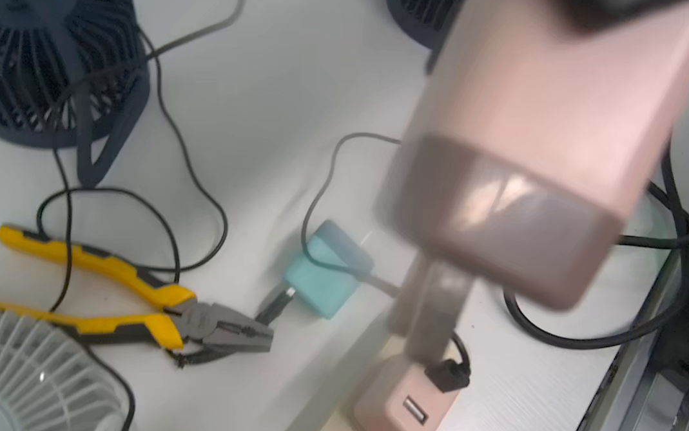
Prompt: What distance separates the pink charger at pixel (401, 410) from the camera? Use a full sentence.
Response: Looking through the camera, the pink charger at pixel (401, 410) is about 0.186m away.

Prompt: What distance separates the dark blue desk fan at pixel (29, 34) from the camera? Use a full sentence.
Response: Looking through the camera, the dark blue desk fan at pixel (29, 34) is about 0.250m away.

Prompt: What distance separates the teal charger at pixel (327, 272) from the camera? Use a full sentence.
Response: Looking through the camera, the teal charger at pixel (327, 272) is about 0.262m away.

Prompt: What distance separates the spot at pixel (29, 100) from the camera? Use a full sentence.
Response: Looking through the camera, the spot at pixel (29, 100) is about 0.257m away.

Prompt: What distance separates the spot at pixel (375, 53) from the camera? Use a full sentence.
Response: Looking through the camera, the spot at pixel (375, 53) is about 0.422m away.

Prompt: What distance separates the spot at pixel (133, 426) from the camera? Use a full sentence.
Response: Looking through the camera, the spot at pixel (133, 426) is about 0.218m away.

